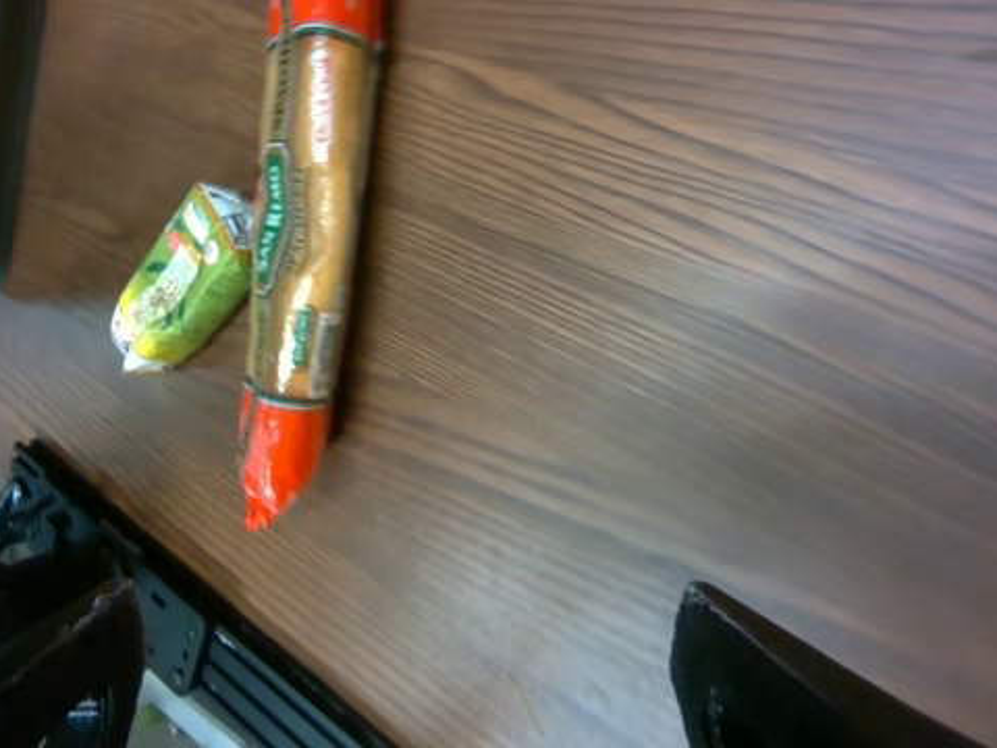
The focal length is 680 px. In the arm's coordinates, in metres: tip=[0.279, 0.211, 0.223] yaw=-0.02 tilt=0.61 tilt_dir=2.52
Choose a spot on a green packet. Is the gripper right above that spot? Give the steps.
Green packet: at (187, 287)
Going straight down, the gripper lands at: (675, 407)
Gap right in the image ≈ -0.276 m
Gap up in the image ≈ 0.053 m
Image right, in the arm's axes = (cos(yaw), sin(yaw)) = (cos(-0.02), sin(-0.02)) = (1.000, -0.020)
Image up, in the arm's axes = (-sin(yaw), cos(yaw)) = (0.020, 1.000)
Move = gap right * image right + gap up * image up = -0.276 * (1.000, -0.020) + 0.053 * (0.020, 1.000) = (-0.275, 0.059) m
New position = tip + move = (0.279, 0.211) + (-0.275, 0.059) = (0.004, 0.270) m
Distance to move = sqrt((-0.275)^2 + 0.059^2) = 0.281 m
Lined up (within 0.02 m)? 0.281 >= 0.02, so no
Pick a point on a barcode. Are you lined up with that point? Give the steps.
Barcode: at (331, 321)
Going straight down, the gripper lands at: (675, 407)
Gap right in the image ≈ -0.160 m
Gap up in the image ≈ 0.036 m
Image right, in the arm's axes = (cos(yaw), sin(yaw)) = (cos(-0.02), sin(-0.02)) = (1.000, -0.020)
Image up, in the arm's axes = (-sin(yaw), cos(yaw)) = (0.020, 1.000)
Move = gap right * image right + gap up * image up = -0.160 * (1.000, -0.020) + 0.036 * (0.020, 1.000) = (-0.159, 0.039) m
New position = tip + move = (0.279, 0.211) + (-0.159, 0.039) = (0.120, 0.250) m
Distance to move = sqrt((-0.159)^2 + 0.039^2) = 0.164 m
Lined up (within 0.02 m)? 0.164 >= 0.02, so no
